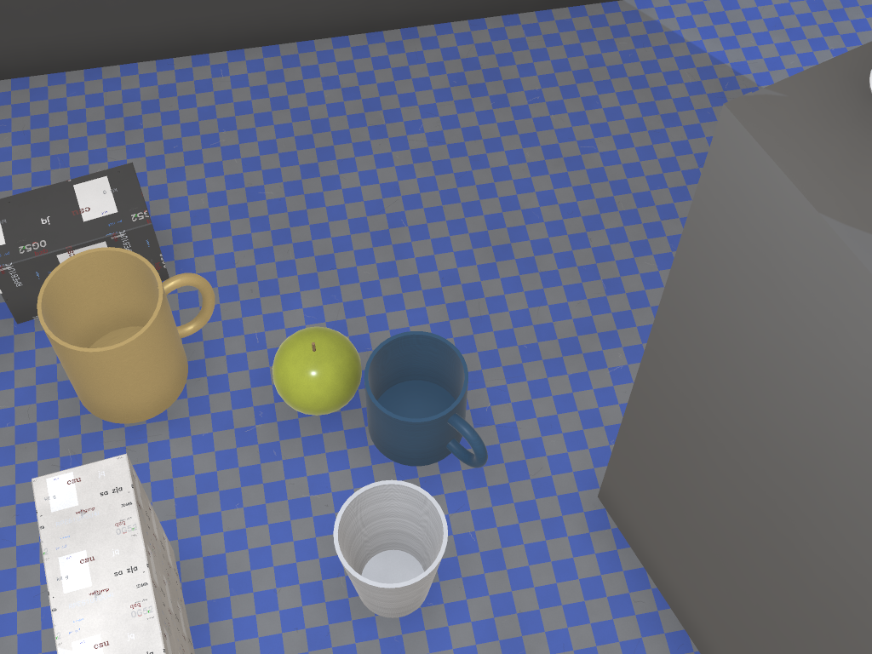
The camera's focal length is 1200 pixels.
**The box located at [70, 231] — depth? Reply in plain English.**
96.0cm, roughly.

**What's the depth of the cup located at [391, 545] in this frame? Reply in plain English.**
About 90.0cm.

**What distance separates the box located at [70, 231] from the cup located at [391, 545]? Reply in plain English.**
It comes to 35.7cm.

**Which has the lower depth value, the surface at [651, 461] or the mug located at [418, 392]? Reply in plain English.**
Pretty sure it's the surface at [651, 461].

